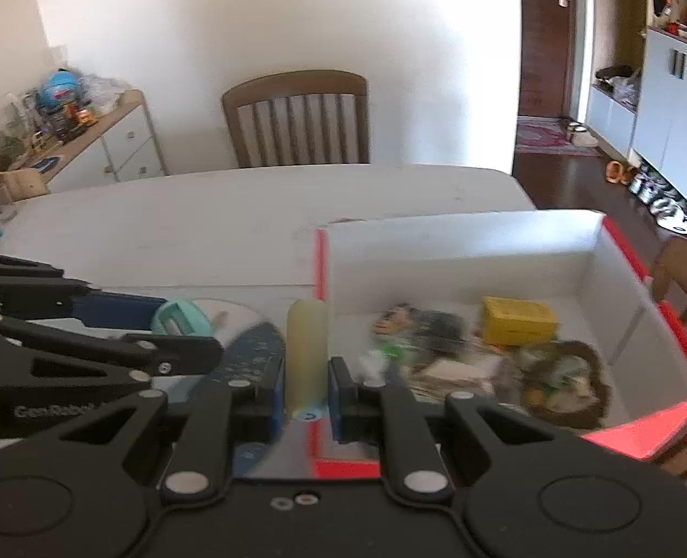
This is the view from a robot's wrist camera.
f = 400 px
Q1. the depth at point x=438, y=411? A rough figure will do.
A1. approx. 0.09m

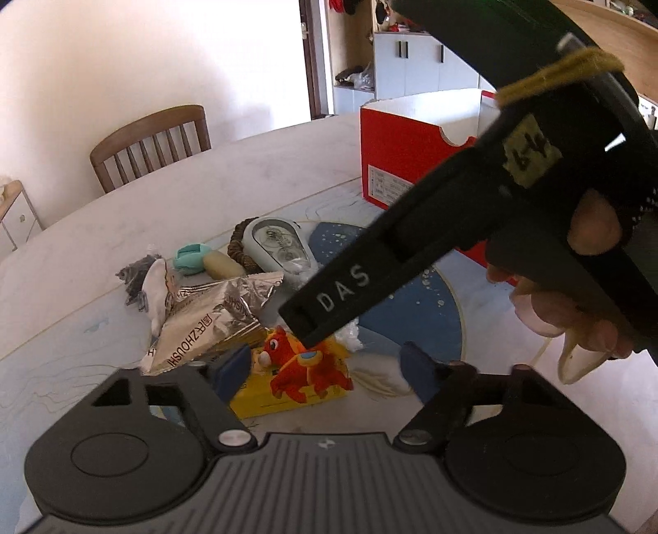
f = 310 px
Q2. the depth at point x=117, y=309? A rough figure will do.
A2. approx. 0.23m

